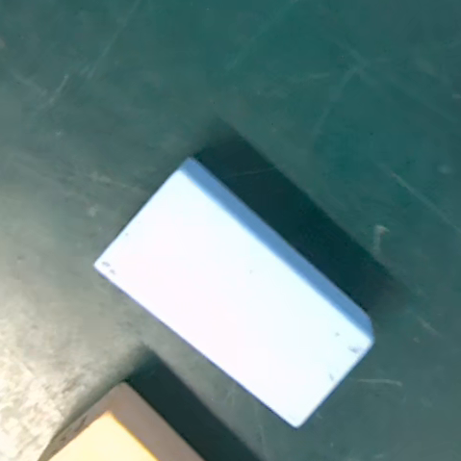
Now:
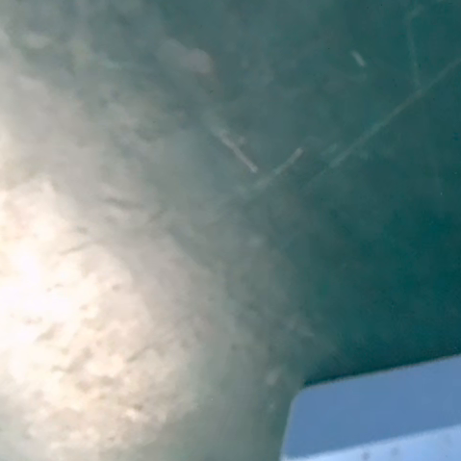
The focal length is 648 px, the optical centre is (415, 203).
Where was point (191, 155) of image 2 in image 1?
[7, 95]
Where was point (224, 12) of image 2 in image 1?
[2, 11]
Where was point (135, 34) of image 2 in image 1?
out of view
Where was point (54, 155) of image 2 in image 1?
out of view
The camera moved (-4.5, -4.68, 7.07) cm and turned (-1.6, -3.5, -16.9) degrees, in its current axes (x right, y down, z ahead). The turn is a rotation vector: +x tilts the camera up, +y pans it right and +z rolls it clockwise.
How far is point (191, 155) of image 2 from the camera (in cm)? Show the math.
Same point in image 1: (7, 95)
Lens distortion: small, but non-square pixels can throw off triangulation
Depth ≈ 8.3 cm
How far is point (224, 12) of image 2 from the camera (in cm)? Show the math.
Same point in image 1: (2, 11)
Lens distortion: small, but non-square pixels can throw off triangulation
Depth ≈ 7.9 cm
